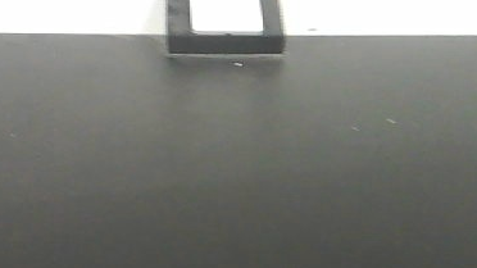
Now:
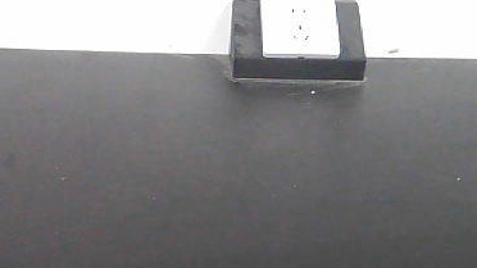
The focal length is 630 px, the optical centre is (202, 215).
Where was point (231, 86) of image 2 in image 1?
[167, 61]
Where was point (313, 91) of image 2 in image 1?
[241, 64]
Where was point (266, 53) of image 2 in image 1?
[196, 30]
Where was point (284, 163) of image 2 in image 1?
[208, 120]
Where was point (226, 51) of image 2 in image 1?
[161, 30]
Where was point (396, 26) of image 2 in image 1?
[314, 6]
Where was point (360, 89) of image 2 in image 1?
[282, 61]
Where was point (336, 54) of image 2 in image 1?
[259, 31]
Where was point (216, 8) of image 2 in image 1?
out of view
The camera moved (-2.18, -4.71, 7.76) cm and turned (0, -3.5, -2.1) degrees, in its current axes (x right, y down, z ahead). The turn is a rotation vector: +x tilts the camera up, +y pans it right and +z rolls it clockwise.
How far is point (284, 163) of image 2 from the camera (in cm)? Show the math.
Match in image 1: (208, 120)
Lens distortion: small
Corrected for the turn = (208, 120) rotated by (0, 3.5, 2.1) degrees = (250, 121)
Shift in y = 121 - 163 = -42 px
Pixels from centre = 121 - 215 = -94 px
Depth = (focal length · move down - pixels from centre · move ahead) / shift = (630 · (-4.71) - (-94) · 7.76) / (-42) = (-2967.3 - (-729.44)) / (-42) = -2237.86 / (-42) = 53.3 cm
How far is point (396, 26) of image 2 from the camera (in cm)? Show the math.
Match in image 1: (314, 6)
Lens distortion: small
Corrected for the turn = (314, 6) rotated by (0, 3.5, 2.1) degrees = (362, 8)
Shift in x = 362 - 396 = -34 px
Pixels from centre = 362 - 202 = 160 px
Depth = (focal length · move right - pixels from centre · move ahead) / shift = (630 · (-2.18) - 160 · 7.76) / (-34) = (-1373.4 - 1241.6) / (-34) = -2615 / (-34) = 76.9 cm
